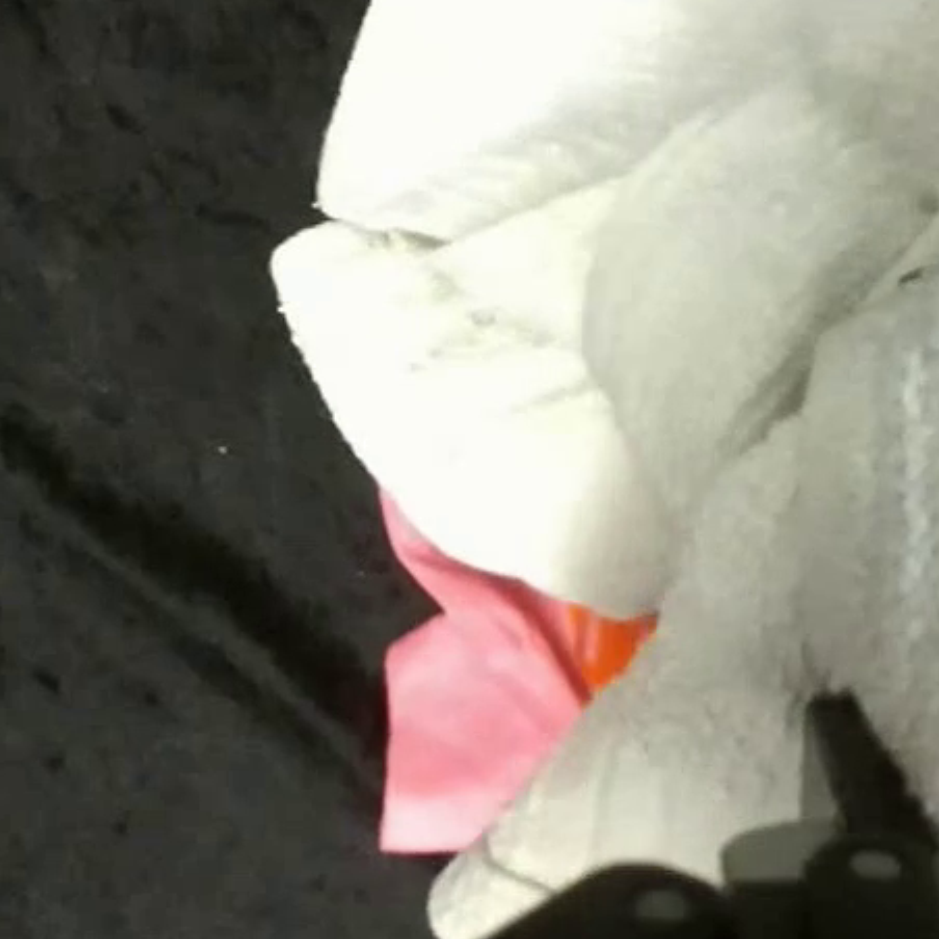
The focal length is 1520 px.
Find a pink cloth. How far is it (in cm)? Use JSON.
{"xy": [480, 669], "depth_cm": 34.6}
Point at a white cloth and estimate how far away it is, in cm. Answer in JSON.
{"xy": [813, 285], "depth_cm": 20.3}
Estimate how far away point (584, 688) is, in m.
0.342
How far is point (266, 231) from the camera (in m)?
0.335
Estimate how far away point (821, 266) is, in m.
0.204
